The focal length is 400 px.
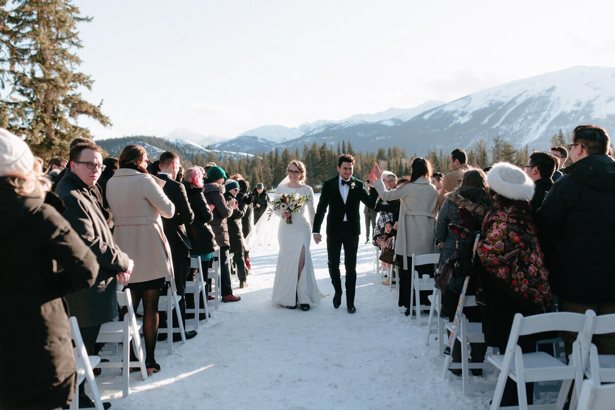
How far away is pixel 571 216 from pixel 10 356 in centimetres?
425

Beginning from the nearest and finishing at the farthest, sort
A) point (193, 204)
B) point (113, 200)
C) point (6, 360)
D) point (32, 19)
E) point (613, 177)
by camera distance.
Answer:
point (6, 360) → point (613, 177) → point (113, 200) → point (193, 204) → point (32, 19)

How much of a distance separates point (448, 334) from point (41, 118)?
23.2 metres

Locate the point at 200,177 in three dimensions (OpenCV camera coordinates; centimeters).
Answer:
(-162, -42, 599)

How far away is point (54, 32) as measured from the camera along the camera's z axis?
22.4m

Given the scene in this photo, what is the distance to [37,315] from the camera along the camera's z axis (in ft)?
7.83

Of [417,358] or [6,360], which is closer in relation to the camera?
[6,360]

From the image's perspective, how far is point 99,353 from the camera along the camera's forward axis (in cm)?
468

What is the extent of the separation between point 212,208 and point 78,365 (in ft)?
12.0

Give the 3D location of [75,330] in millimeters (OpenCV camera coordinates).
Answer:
(-1800, 971, 3066)

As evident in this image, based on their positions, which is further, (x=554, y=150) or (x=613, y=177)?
(x=554, y=150)

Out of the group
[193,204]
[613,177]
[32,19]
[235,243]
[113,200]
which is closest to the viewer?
[613,177]

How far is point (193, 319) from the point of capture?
241 inches

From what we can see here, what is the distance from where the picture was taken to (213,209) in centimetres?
708

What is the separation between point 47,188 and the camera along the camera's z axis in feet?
8.29

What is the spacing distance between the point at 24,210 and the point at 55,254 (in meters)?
0.32

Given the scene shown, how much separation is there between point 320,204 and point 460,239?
10.7 feet

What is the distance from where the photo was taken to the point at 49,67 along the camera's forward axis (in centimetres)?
2158

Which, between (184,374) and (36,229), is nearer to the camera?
(36,229)

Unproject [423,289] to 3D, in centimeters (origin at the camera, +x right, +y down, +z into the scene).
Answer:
(169, 123, 576)

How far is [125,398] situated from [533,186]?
4321 millimetres

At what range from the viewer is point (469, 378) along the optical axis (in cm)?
407

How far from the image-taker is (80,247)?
252 centimetres
